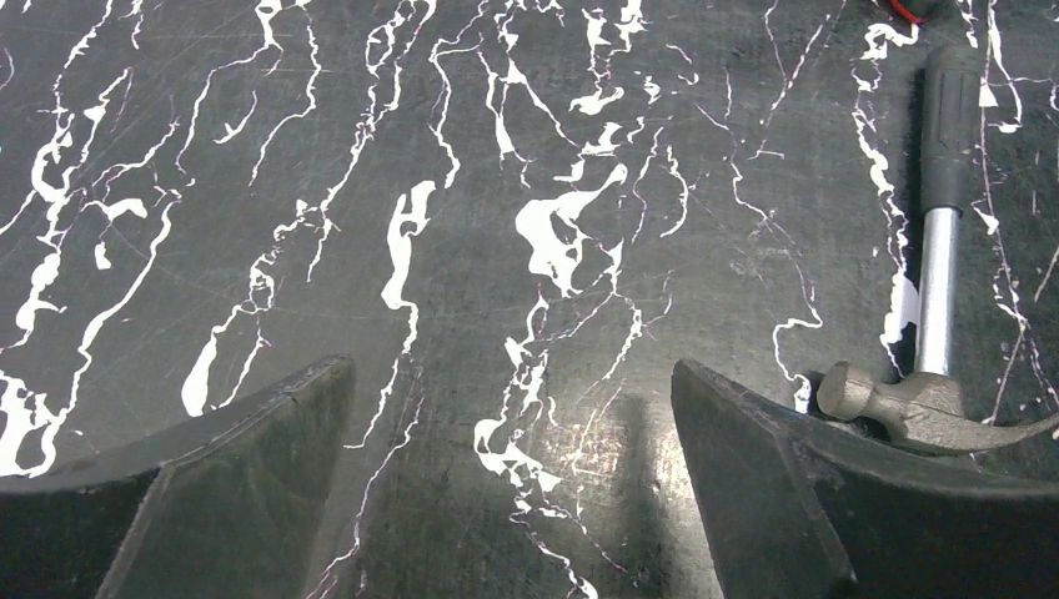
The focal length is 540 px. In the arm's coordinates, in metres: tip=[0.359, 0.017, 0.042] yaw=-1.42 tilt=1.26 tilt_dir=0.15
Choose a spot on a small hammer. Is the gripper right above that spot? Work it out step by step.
Small hammer: pixel (913, 406)
Where the gripper would land: (512, 392)
Error right in the image: about 0.119 m
Error up in the image: about -0.009 m
Image right, in the arm's axes = (cos(yaw), sin(yaw)) = (cos(-1.42), sin(-1.42)) = (0.150, -0.989)
Image up, in the arm's axes = (-sin(yaw), cos(yaw)) = (0.989, 0.150)
Move = error right * image right + error up * image up = 0.119 * (0.150, -0.989) + (-0.009) * (0.989, 0.150) = (0.009, -0.119) m
Target = tip + move = (0.359, 0.017) + (0.009, -0.119) = (0.368, -0.102) m
Length of the move = sqrt(0.009^2 + (-0.119)^2) = 0.119 m
Lined up (within 0.02 m)? 0.119 >= 0.02, so no
